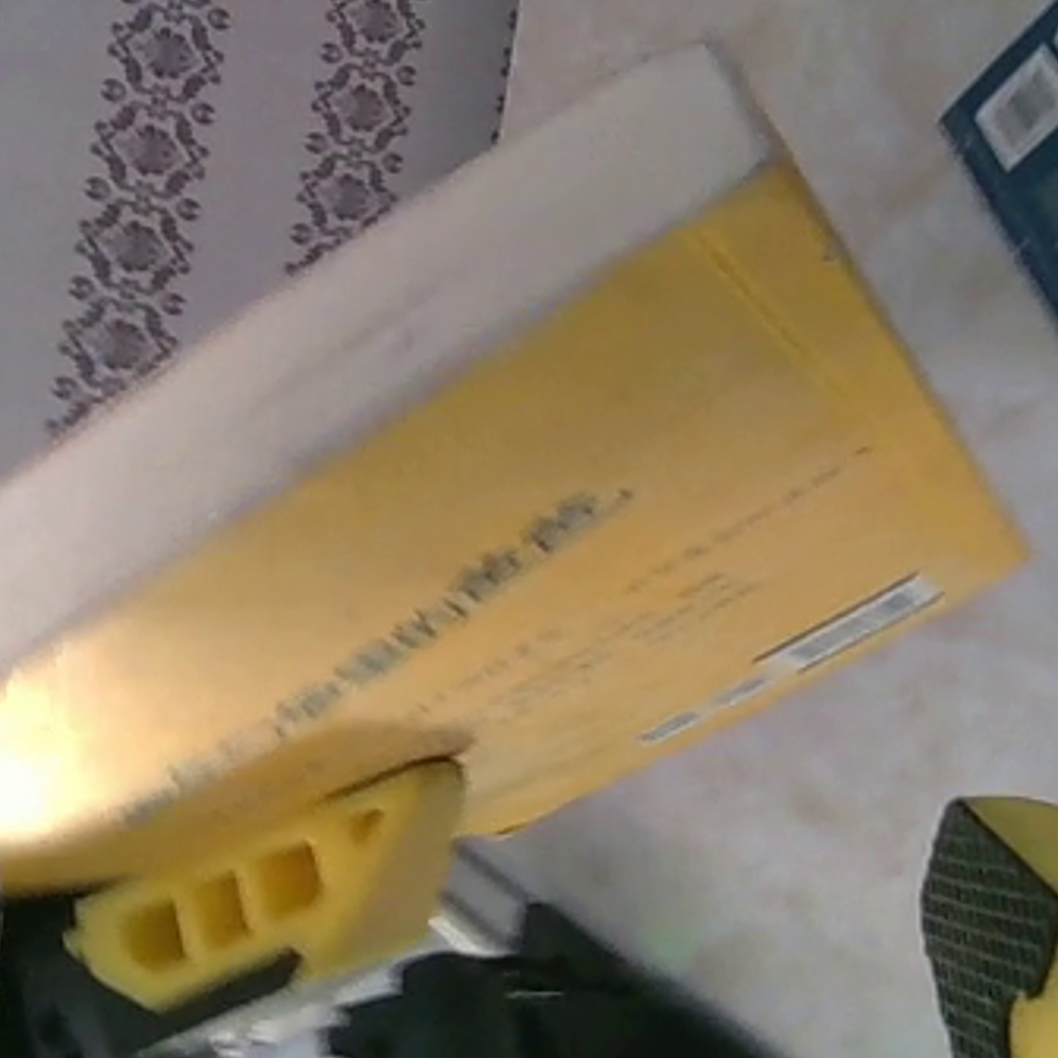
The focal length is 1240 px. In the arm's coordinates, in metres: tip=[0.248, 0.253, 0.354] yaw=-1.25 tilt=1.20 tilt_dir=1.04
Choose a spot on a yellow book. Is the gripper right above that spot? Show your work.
Yellow book: pixel (521, 524)
Spot straight below the gripper: right of the image
Offset right in the image ~ -0.022 m
Offset up in the image ~ 0.032 m
Image right, in the arm's axes = (cos(yaw), sin(yaw)) = (cos(-1.25), sin(-1.25)) = (0.315, -0.949)
Image up, in the arm's axes = (-sin(yaw), cos(yaw)) = (0.949, 0.315)
Move = offset right * image right + offset up * image up = -0.022 * (0.315, -0.949) + 0.032 * (0.949, 0.315) = (0.023, 0.031) m
Goal = tip + move = (0.248, 0.253) + (0.023, 0.031) = (0.271, 0.284) m
Length of the move = sqrt(0.023**2 + 0.031**2) = 0.039 m
Lined up (within 0.02 m)? 0.039 >= 0.02, so no
